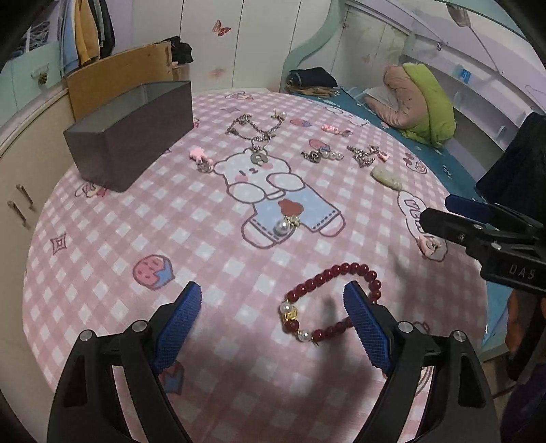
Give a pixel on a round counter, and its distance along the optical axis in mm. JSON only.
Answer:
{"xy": [102, 239], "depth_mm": 132}

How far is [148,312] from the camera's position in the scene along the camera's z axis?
0.354 ft

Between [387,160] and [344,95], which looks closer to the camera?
[387,160]

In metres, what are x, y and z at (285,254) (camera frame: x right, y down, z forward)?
(0.008, 0.018, 0.149)

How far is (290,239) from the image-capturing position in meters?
0.158

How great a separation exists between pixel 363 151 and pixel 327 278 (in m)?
0.210

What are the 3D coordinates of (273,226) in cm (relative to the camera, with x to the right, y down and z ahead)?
(-0.1, -0.2, 16.3)

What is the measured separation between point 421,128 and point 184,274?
1566 mm

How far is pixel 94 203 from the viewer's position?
0.151 m

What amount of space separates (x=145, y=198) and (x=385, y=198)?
24.0 cm

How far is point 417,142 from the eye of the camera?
1124 mm

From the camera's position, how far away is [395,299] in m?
0.135

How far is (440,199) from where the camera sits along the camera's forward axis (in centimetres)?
23.0

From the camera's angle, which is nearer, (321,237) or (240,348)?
(240,348)

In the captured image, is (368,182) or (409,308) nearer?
(409,308)

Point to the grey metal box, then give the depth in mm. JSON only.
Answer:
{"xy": [131, 131], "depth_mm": 145}

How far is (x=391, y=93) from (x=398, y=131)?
12.35 inches

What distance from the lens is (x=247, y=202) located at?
175mm

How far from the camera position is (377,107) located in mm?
1222
